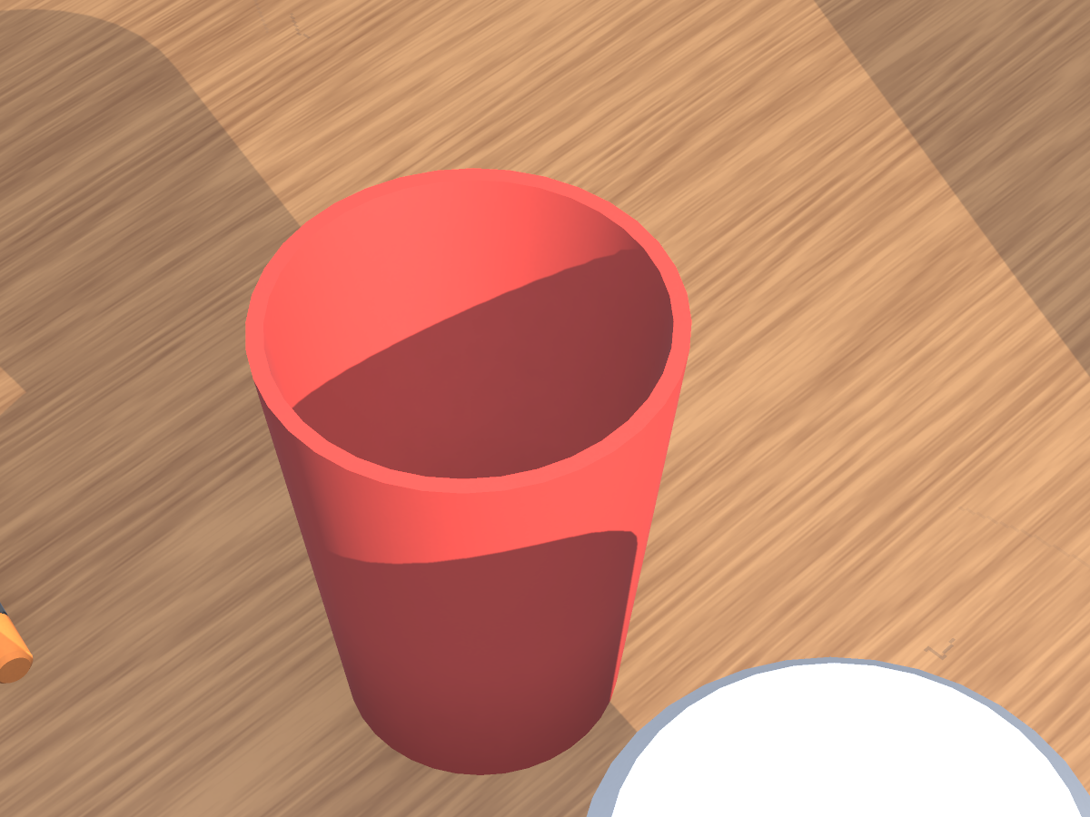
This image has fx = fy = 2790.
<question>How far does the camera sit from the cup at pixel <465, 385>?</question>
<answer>About 20.4 in.</answer>
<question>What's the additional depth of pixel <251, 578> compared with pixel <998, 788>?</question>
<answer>About 6.5 in.</answer>
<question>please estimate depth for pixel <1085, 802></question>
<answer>About 15.2 in.</answer>
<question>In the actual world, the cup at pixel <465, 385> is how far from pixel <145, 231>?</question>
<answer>About 5.0 in.</answer>
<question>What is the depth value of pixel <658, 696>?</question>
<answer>About 20.9 in.</answer>
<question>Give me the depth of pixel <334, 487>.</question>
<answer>About 17.8 in.</answer>
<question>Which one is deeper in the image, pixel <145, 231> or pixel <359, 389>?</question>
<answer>Pixel <145, 231>.</answer>
